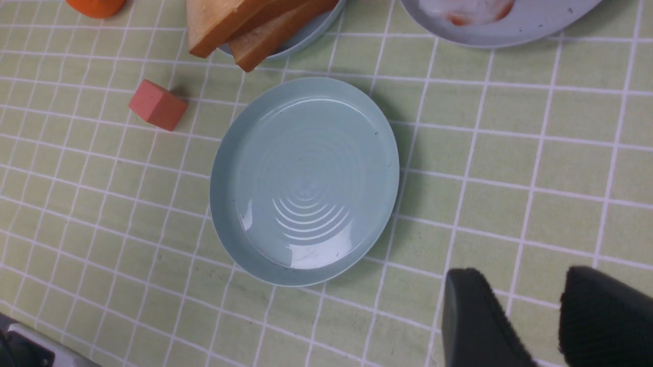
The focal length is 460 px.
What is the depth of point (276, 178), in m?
0.432
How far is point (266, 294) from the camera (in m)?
0.414
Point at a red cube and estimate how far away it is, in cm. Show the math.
Pixel: (155, 105)
Endpoints: (148, 121), (167, 90)
Size in the image = √((167 − 148)² + (121 − 90)²) = 36 px
True size ≈ 3.7 cm
Depth = focal length × true size ÷ size in the image = 460 × 3.7 ÷ 36 = 47.3 cm
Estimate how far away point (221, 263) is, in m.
0.440
